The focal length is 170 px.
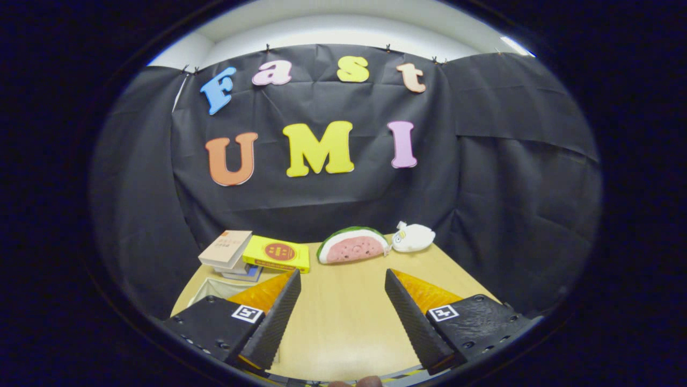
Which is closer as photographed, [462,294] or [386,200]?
[462,294]

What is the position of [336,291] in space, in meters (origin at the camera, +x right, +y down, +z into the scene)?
(-0.040, 0.369, 0.505)

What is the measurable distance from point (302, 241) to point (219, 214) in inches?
21.14

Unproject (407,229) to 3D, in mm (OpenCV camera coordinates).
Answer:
(260, 170, 727)

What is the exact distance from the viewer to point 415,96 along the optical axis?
2.863 ft

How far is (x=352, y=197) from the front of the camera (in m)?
0.93

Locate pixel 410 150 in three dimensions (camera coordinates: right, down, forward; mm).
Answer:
(360, -304, 933)

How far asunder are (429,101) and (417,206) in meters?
0.80

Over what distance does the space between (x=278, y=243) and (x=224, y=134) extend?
29.51 inches

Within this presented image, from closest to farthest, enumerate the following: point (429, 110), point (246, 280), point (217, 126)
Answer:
point (246, 280)
point (217, 126)
point (429, 110)

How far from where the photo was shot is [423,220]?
1.05 meters

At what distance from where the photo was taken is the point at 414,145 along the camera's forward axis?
0.93 metres

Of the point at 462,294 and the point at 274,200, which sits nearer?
the point at 462,294

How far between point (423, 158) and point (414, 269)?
730 millimetres

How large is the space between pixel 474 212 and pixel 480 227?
12.0 cm

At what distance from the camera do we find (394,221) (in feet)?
3.35

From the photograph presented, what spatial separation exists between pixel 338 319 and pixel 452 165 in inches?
44.95

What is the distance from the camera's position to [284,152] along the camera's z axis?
820 millimetres

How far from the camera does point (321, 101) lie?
2.570ft

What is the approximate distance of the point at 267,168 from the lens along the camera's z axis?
0.82 metres

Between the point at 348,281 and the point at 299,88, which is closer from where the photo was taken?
the point at 348,281

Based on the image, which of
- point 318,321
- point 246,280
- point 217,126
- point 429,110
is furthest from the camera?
point 429,110

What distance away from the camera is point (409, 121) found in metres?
0.89
